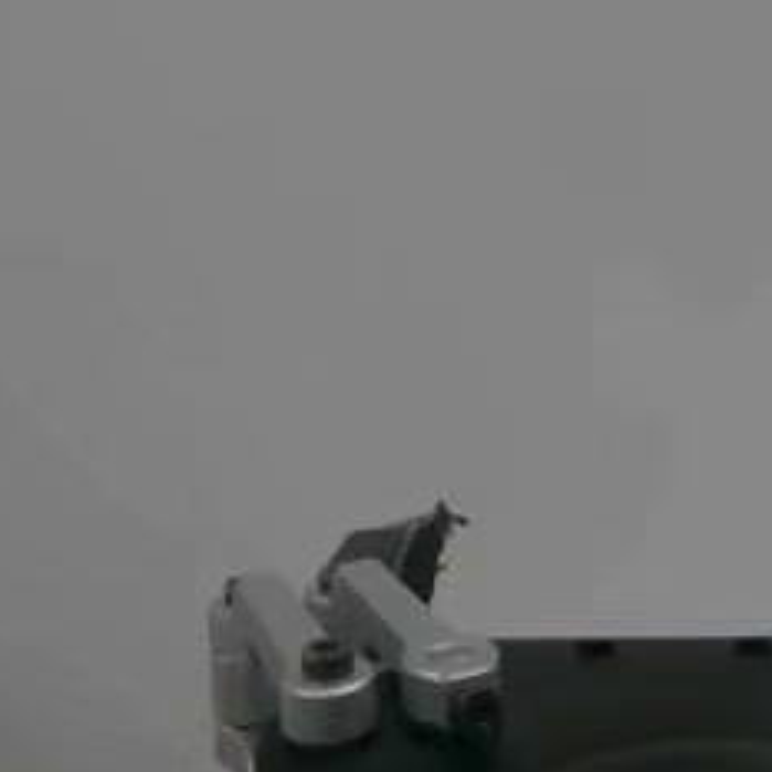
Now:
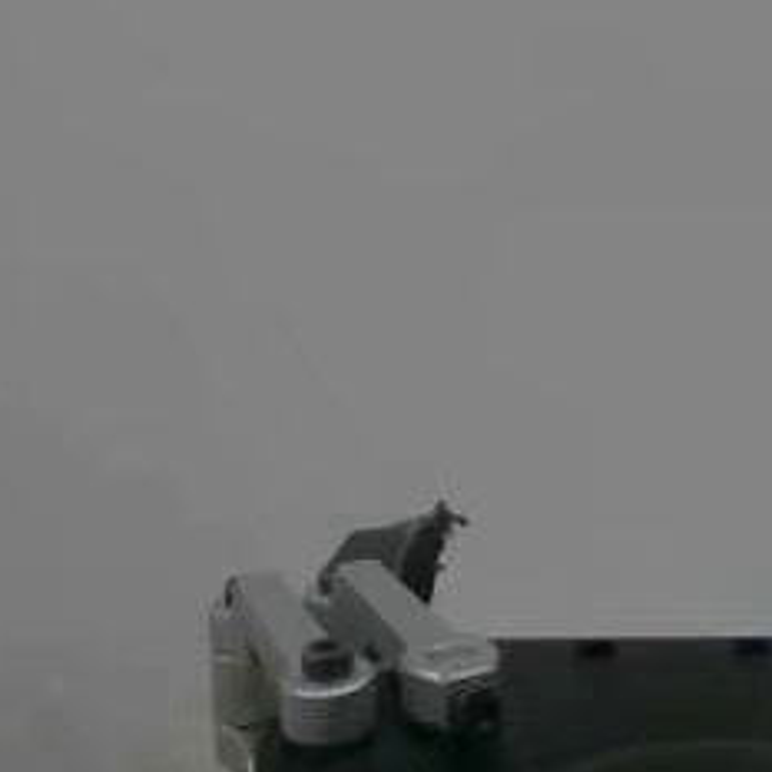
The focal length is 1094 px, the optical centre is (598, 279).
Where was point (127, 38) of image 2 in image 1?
[60, 26]
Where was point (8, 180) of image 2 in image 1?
out of view
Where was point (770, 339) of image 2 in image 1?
[709, 329]
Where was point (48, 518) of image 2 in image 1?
out of view
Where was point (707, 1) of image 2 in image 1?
out of view
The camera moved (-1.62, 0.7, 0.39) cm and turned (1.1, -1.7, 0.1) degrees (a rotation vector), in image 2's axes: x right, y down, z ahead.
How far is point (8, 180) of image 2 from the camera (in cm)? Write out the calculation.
Match in image 1: out of view, so can't triangulate
Estimated depth ≈ 58.4 cm
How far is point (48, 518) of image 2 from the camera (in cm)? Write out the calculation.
Match in image 1: out of view, so can't triangulate
Estimated depth ≈ 61.2 cm
